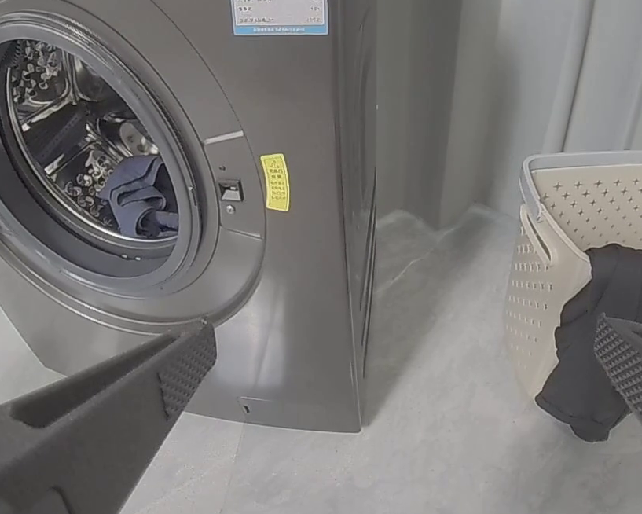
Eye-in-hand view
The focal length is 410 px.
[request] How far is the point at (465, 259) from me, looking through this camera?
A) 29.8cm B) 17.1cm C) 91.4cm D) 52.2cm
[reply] C)
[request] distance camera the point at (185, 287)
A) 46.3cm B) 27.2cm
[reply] A)
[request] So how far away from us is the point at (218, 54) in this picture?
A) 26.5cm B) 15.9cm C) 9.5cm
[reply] A)
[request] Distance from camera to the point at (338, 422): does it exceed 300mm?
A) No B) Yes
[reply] B)
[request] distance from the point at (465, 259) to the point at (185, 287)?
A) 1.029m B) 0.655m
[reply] B)
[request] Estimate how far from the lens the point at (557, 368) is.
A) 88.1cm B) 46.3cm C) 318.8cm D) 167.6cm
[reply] B)
